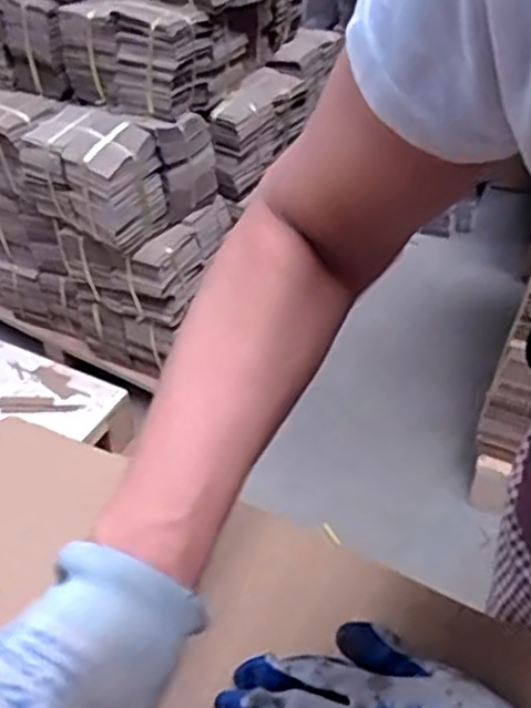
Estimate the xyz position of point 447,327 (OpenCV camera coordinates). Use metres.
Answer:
(0.386, -0.056, 1.703)

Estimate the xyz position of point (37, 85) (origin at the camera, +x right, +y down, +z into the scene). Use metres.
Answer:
(-0.468, -0.550, 1.589)

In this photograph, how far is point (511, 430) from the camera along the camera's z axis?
4.686 ft

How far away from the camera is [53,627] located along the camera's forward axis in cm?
30.0

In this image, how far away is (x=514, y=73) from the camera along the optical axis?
10.58 inches

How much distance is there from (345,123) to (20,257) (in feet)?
4.864

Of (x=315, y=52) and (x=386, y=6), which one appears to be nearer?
(x=386, y=6)

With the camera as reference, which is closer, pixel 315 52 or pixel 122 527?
pixel 122 527

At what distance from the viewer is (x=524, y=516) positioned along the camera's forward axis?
0.628 meters

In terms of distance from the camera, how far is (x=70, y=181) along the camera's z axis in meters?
1.418

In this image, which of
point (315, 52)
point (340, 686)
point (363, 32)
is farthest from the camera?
point (315, 52)

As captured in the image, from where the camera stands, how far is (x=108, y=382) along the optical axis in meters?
1.651

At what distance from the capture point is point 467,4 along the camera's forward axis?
26.4 cm

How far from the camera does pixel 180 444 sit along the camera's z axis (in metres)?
0.363

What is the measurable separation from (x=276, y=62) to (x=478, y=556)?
1.096 m

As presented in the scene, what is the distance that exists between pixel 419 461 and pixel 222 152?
73.4 centimetres

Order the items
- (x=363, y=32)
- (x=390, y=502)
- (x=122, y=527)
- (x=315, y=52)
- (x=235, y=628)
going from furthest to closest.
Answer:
(x=315, y=52)
(x=390, y=502)
(x=235, y=628)
(x=122, y=527)
(x=363, y=32)

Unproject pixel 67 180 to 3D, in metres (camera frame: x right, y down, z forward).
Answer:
(-0.364, -0.319, 1.423)

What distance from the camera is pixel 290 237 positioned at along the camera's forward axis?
1.302 feet

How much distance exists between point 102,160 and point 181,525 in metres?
1.148

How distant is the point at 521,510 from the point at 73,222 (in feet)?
3.595

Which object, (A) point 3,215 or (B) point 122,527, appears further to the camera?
(A) point 3,215

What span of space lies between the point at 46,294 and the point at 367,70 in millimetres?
1537
